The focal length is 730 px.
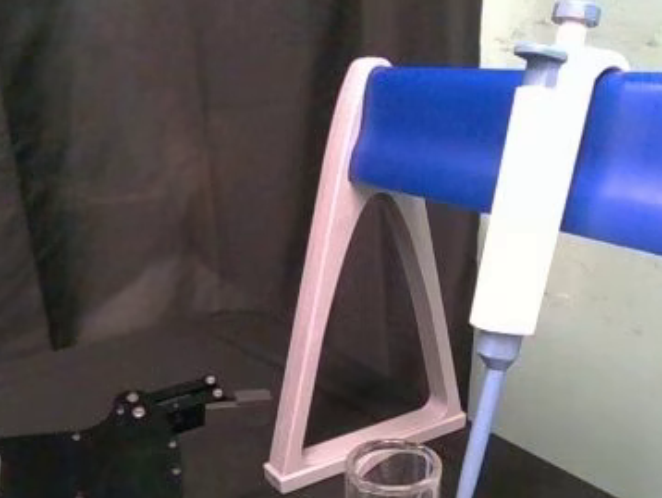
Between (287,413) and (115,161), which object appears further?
(115,161)

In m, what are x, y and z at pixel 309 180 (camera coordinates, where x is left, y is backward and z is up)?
(0.023, -0.807, 0.073)

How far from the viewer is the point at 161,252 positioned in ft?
2.501

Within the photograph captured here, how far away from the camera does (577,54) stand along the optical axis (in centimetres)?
29.6

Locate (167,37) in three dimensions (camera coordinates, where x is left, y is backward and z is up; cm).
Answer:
(15.5, -71.0, 19.8)

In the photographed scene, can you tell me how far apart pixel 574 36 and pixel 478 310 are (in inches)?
4.59

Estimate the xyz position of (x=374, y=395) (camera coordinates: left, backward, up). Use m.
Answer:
(-0.037, -0.606, -0.124)

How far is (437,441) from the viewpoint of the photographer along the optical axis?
1.805 ft

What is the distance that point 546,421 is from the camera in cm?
89.7

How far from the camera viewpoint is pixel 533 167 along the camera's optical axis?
299mm

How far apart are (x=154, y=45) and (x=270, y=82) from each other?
121mm

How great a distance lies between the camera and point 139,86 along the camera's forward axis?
2.325ft

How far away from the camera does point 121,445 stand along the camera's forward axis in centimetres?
32.0

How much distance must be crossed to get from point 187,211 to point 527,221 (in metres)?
0.516

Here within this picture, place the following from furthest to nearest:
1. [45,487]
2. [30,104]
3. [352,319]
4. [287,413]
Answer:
[352,319] > [30,104] > [287,413] > [45,487]

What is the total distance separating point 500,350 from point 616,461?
60.4cm

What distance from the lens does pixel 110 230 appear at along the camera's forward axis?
729mm

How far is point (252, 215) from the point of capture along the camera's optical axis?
79.5cm

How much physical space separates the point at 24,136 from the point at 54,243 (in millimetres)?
103

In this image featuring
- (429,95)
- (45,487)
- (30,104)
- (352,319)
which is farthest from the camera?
(352,319)

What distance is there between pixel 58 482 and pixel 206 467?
0.219 metres

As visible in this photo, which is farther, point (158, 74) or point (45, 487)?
point (158, 74)

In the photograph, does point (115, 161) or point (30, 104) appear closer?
point (30, 104)
